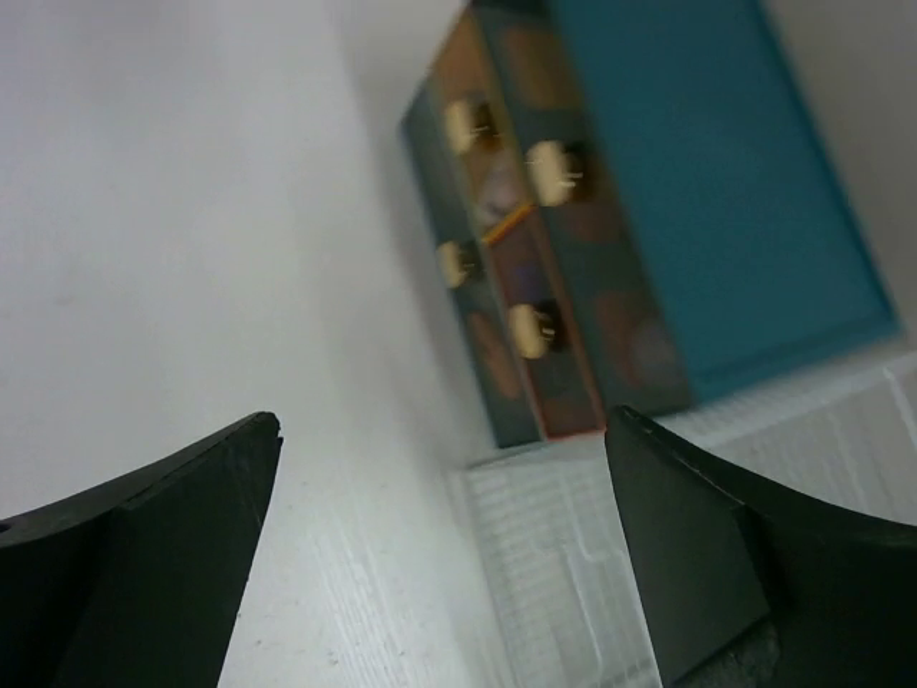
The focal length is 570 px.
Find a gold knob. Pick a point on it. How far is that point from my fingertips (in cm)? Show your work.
Where the fingertips would meet: pixel (441, 421), depth: about 14.9 cm
Gold knob: pixel (555, 165), depth: about 34.1 cm
Ahead = object depth - fingertip depth = 34.1 - 14.9 = 19.2 cm
Right of the fingertips: about 6.2 cm
Down from the fingertips: about -12.9 cm
Straight-line distance = sqrt(ahead^2 + right^2 + down^2) = sqrt(19.2^2 + 6.2^2 + (-12.9)^2) = 23.9 cm
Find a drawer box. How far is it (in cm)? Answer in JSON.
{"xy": [632, 156], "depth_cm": 33.1}
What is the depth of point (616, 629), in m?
0.51
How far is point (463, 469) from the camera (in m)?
0.48
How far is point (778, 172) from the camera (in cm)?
39.2
